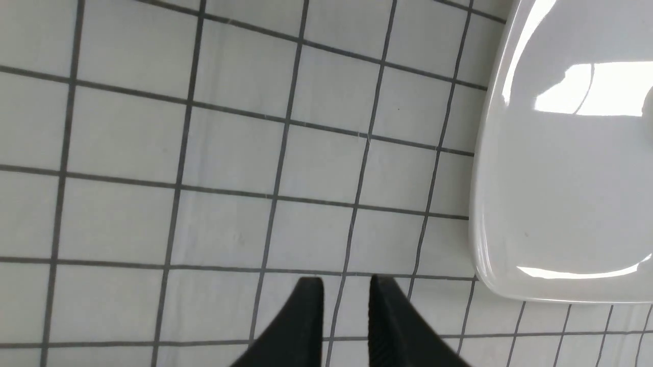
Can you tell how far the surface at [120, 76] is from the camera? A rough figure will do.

around 198 millimeters

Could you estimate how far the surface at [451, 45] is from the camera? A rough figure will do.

around 257 millimeters

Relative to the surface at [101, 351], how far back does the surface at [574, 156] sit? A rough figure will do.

around 85 millimeters

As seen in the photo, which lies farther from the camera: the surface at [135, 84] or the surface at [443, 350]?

the surface at [135, 84]

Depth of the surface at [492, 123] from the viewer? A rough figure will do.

around 267 millimeters

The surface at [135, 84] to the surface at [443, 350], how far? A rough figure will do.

around 175 millimeters

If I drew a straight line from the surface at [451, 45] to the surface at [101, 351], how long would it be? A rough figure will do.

around 237 millimeters

